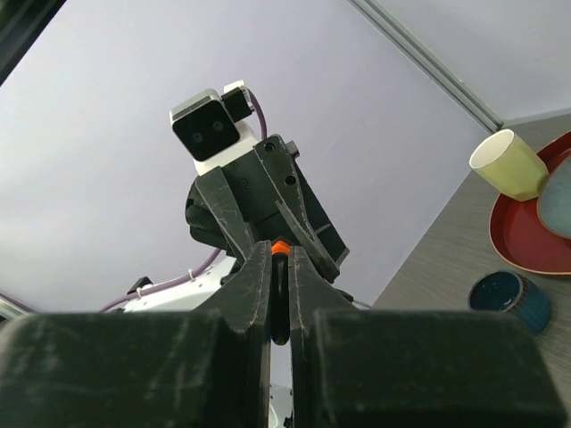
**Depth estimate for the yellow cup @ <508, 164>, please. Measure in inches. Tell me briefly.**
The camera is separated from the yellow cup @ <508, 164> by 21.8 in.

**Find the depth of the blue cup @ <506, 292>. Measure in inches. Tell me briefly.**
The depth of the blue cup @ <506, 292> is 19.3 in.

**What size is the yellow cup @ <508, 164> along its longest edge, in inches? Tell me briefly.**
Tip to tip, the yellow cup @ <508, 164> measures about 4.7 in.

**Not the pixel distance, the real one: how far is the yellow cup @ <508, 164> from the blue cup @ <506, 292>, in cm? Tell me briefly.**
Measured point to point, the yellow cup @ <508, 164> and the blue cup @ <506, 292> are 20.5 cm apart.

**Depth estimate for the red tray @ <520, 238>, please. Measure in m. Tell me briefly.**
From the viewpoint of this photo, the red tray @ <520, 238> is 0.562 m away.

